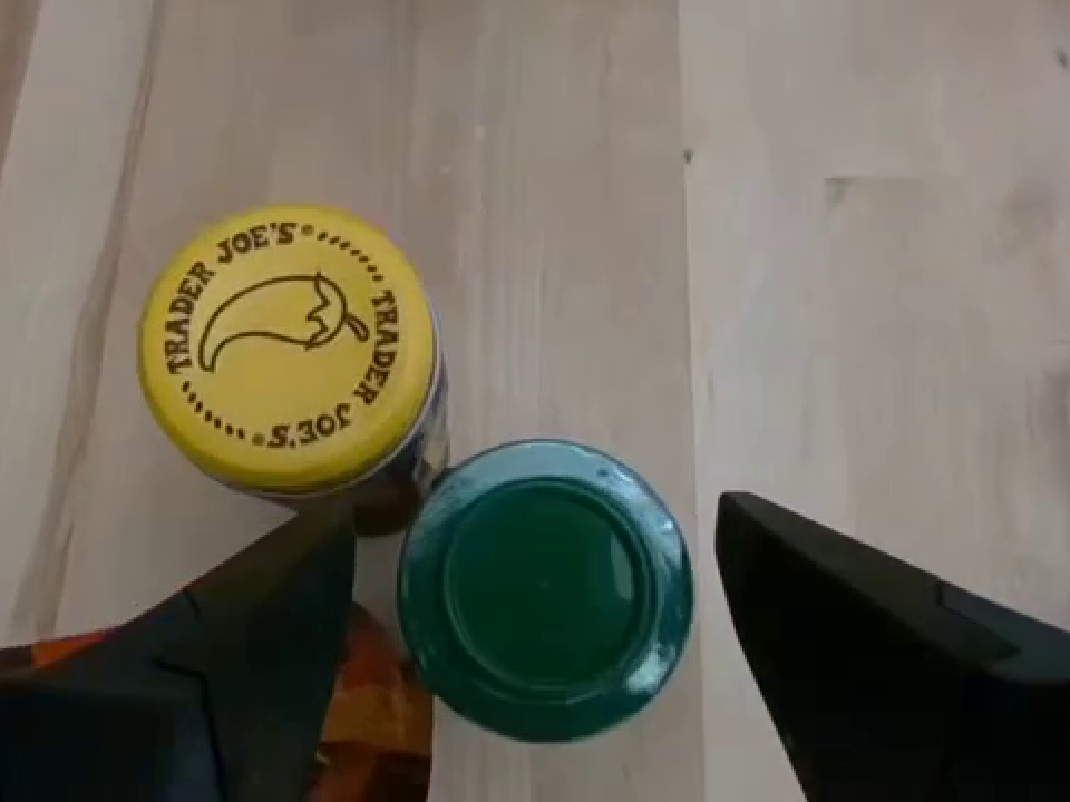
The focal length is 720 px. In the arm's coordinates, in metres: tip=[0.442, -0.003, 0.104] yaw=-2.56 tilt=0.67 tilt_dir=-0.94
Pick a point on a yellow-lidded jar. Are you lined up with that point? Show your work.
Yellow-lidded jar: pixel (284, 346)
Going straight down, the gripper lands at: (532, 527)
Error right in the image ≈ -0.040 m
Error up in the image ≈ 0.029 m
Image right, in the arm's axes = (cos(yaw), sin(yaw)) = (cos(-2.56), sin(-2.56)) = (-0.836, -0.549)
Image up, in the arm's axes = (-sin(yaw), cos(yaw)) = (0.549, -0.836)
Move = error right * image right + error up * image up = -0.040 * (-0.836, -0.549) + 0.029 * (0.549, -0.836) = (0.049, -0.002) m
New position = tip + move = (0.442, -0.003) + (0.049, -0.002) = (0.491, -0.005) m
Length of the move = sqrt(0.049^2 + (-0.002)^2) = 0.049 m
Lined up (within 0.02 m)? 0.049 >= 0.02, so no
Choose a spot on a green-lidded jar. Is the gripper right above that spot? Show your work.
Green-lidded jar: pixel (542, 584)
Going straight down, the gripper lands at: (532, 527)
Error right in the image ≈ 0.001 m
Error up in the image ≈ -0.008 m
Image right, in the arm's axes = (cos(yaw), sin(yaw)) = (cos(-2.56), sin(-2.56)) = (-0.836, -0.549)
Image up, in the arm's axes = (-sin(yaw), cos(yaw)) = (0.549, -0.836)
Move = error right * image right + error up * image up = 0.001 * (-0.836, -0.549) + (-0.008) * (0.549, -0.836) = (-0.005, 0.006) m
New position = tip + move = (0.442, -0.003) + (-0.005, 0.006) = (0.437, 0.003) m
Length of the move = sqrt((-0.005)^2 + 0.006^2) = 0.008 m
Lined up (within 0.02 m)? 0.008 < 0.02, so yes
